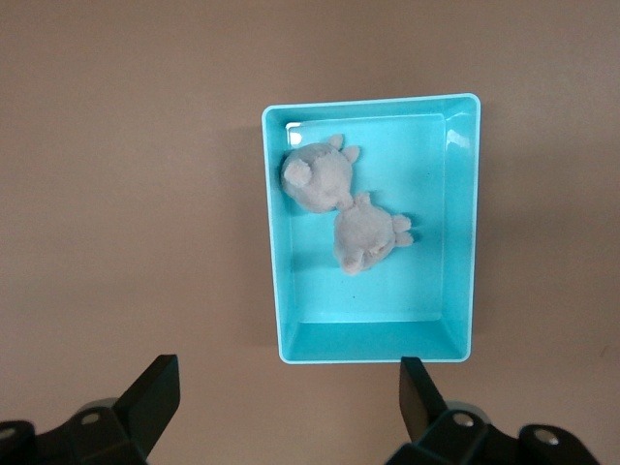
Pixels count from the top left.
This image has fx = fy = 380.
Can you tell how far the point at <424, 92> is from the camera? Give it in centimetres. Roughly 50.2 cm from the viewpoint.
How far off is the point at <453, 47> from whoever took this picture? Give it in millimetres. 487 mm.
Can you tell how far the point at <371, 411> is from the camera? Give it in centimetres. I'd estimate 60.8 cm.
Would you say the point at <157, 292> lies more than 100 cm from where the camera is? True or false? false
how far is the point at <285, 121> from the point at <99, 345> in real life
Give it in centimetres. Approximately 47.4 cm.
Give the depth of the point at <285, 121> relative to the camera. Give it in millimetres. The point at <285, 121> sits about 502 mm away.
